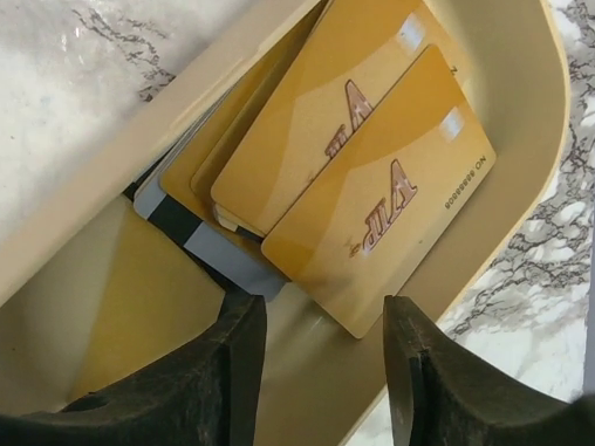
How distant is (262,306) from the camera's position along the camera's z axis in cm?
14.1

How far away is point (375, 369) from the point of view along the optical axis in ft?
0.52

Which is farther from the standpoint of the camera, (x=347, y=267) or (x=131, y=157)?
(x=347, y=267)

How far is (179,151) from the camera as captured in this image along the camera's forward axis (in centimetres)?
14.0

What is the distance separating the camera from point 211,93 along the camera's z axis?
0.11 meters

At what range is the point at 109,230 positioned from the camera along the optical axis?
0.467ft

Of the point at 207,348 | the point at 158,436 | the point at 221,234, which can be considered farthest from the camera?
the point at 221,234

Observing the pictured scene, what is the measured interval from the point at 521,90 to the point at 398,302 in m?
0.09

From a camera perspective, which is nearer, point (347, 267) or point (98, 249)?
point (98, 249)

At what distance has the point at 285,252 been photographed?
0.493ft

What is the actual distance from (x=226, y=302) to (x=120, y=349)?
0.03 meters

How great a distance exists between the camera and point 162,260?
0.15m

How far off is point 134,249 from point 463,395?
0.10 meters

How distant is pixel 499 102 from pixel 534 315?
132 mm

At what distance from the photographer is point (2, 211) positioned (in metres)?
0.13

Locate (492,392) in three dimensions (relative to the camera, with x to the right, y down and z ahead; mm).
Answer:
(29, 26, 73)

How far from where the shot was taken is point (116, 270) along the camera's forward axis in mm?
146

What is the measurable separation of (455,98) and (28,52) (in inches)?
4.83

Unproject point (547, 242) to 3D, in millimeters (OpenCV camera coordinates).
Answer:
(127, 10, 246)

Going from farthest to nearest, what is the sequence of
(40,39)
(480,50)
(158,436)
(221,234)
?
(480,50), (221,234), (40,39), (158,436)

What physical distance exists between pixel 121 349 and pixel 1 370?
32mm

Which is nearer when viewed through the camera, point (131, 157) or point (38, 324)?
point (131, 157)

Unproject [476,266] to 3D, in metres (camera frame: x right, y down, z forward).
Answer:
(0.059, 0.014, 0.162)
